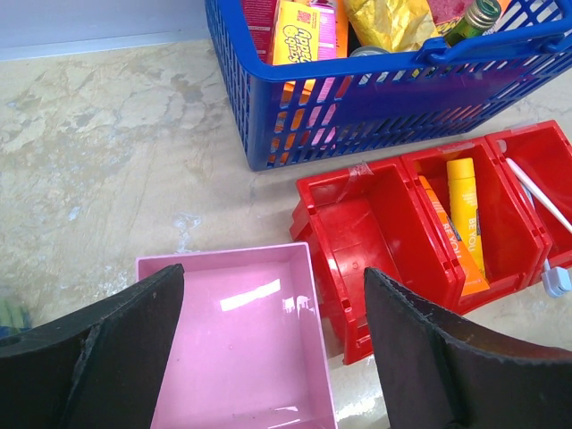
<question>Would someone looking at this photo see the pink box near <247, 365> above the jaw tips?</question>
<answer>no</answer>
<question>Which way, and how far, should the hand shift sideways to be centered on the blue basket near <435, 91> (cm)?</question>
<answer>right by 14.7 cm</answer>
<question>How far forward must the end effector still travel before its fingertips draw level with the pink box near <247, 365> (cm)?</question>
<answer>about 3.8 cm</answer>
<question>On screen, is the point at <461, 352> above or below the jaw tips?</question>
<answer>below</answer>
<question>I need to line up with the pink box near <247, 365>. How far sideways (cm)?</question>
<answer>left by 3.5 cm</answer>
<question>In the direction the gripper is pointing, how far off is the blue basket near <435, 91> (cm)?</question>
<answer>about 22.8 cm</answer>
